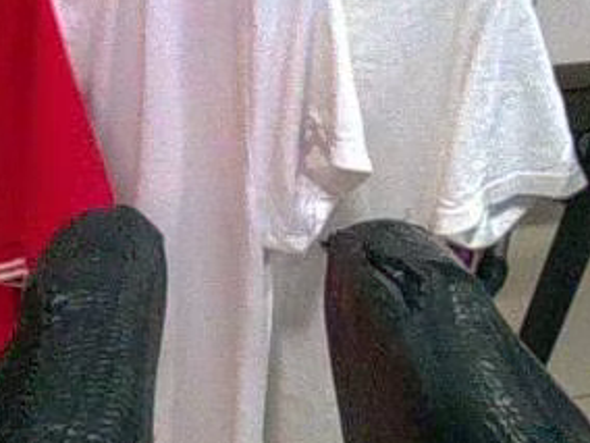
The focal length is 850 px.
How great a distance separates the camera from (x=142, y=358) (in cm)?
7.3

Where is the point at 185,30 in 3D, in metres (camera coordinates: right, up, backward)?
(-0.060, 0.105, -0.460)

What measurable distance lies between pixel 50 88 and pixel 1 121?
1.52 inches

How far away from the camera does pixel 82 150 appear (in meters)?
0.419

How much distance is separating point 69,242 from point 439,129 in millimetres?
428

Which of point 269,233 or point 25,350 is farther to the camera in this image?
point 269,233

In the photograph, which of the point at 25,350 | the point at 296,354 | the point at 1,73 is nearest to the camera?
the point at 25,350

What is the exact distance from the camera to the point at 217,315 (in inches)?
22.24

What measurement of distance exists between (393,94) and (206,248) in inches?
5.91

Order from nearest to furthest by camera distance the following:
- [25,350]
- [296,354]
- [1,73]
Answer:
[25,350] → [1,73] → [296,354]

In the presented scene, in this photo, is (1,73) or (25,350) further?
(1,73)

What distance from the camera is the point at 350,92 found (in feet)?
1.486

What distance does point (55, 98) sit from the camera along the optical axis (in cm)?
40.1

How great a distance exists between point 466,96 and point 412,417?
1.395 feet

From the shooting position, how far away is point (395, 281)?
0.085 meters

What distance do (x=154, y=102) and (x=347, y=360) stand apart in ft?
1.330

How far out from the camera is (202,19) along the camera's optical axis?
0.453m

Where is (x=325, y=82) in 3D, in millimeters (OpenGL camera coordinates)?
(15, 74, -452)

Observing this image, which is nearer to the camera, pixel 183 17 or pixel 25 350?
pixel 25 350

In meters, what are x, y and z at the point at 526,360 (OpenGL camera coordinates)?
(0.019, -0.012, -0.075)

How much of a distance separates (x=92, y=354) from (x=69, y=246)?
1.9 centimetres

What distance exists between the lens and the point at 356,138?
46.7 centimetres

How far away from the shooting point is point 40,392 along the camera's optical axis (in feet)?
0.211
